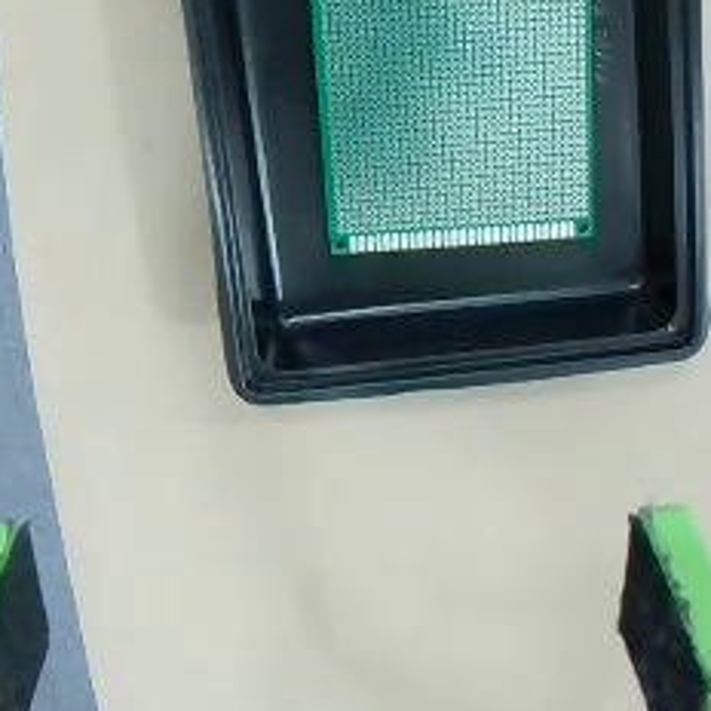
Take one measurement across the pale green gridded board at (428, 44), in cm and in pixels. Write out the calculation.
Physical size ≈ 7.8 cm
Edges: (318, 51), (590, 35)
Apparent size = sqrt((590 - 318)^2 + (51 - 35)^2) = 272 px
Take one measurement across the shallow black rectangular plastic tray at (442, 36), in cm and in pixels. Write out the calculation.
Physical size ≈ 13.4 cm
Edges: (192, 61), (698, 11)
Apparent size = sqrt((698 - 192)^2 + (61 - 11)^2) = 508 px
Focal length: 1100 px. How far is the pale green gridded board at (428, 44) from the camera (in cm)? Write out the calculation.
Distance from the camera = focal length * physical size / apparent size = 1100 * 7.8 / 272 = 31.5 cm
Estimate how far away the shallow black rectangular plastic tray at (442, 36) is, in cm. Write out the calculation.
Distance from the camera = focal length * physical size / apparent size = 1100 * 13.4 / 508 = 29.0 cm
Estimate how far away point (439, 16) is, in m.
0.308
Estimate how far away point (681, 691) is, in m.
0.112
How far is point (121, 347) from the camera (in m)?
0.346
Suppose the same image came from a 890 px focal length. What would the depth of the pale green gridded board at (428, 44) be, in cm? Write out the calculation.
Distance from the camera = focal length * physical size / apparent size = 890 * 7.8 / 272 = 25.5 cm
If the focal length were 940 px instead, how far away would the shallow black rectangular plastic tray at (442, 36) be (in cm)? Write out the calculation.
Distance from the camera = focal length * physical size / apparent size = 940 * 13.4 / 508 = 24.8 cm
